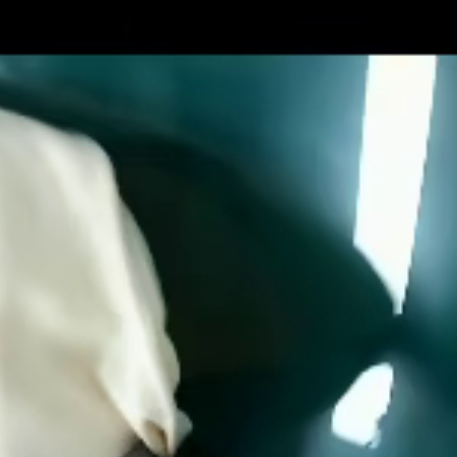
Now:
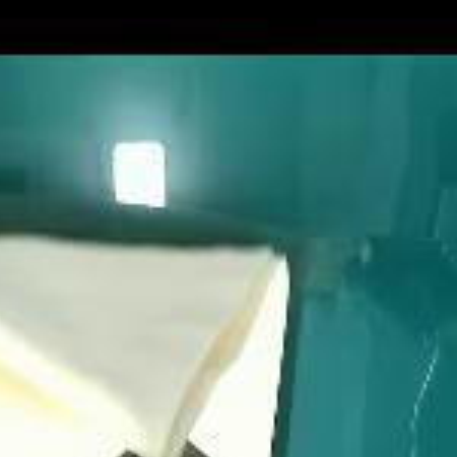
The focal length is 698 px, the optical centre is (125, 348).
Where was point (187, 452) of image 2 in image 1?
on the gripper
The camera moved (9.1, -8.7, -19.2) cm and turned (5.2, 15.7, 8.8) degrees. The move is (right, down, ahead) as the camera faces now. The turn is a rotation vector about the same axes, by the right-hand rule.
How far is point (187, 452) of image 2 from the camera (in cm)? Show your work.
Match in image 1: it moves with the camera, so can't triangulate
Depth ≈ 15.4 cm
